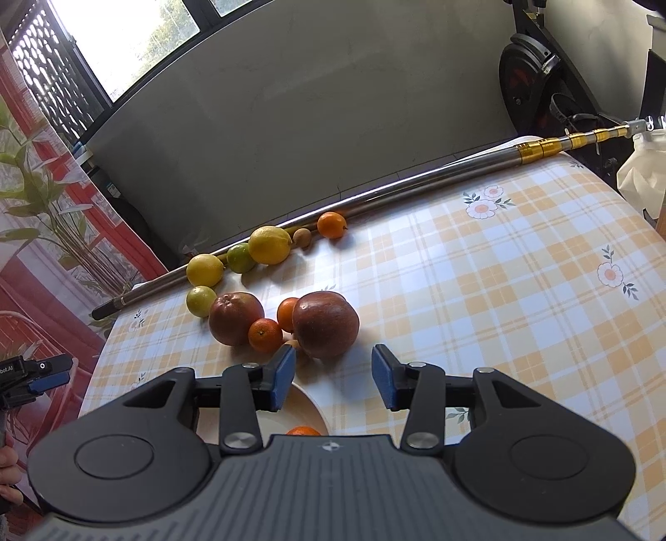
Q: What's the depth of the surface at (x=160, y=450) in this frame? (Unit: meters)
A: approximately 0.050m
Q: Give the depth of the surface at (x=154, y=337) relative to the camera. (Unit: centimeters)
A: approximately 46.9cm
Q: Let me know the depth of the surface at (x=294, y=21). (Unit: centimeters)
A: approximately 94.7cm
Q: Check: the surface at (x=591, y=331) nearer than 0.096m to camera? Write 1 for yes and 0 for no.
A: 0
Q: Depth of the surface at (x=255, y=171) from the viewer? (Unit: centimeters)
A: approximately 144.6cm
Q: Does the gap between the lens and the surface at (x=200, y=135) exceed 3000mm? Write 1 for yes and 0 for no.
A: 0
